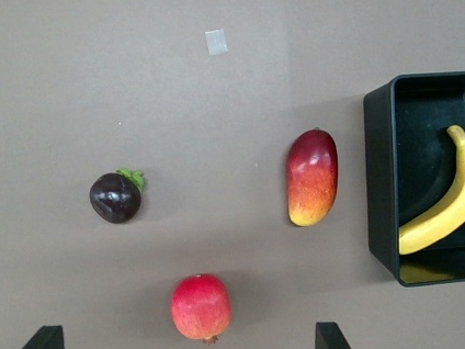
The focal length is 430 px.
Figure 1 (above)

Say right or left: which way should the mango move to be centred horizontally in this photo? left
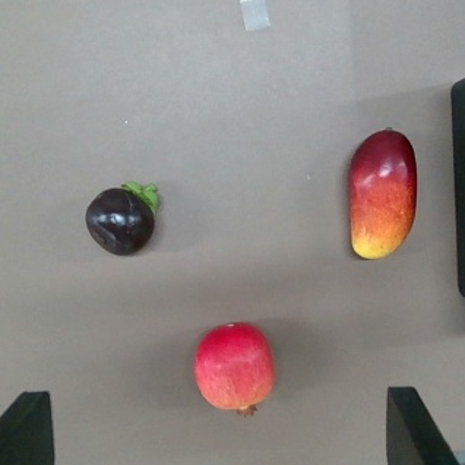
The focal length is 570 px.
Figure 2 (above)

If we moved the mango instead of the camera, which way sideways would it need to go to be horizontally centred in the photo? left
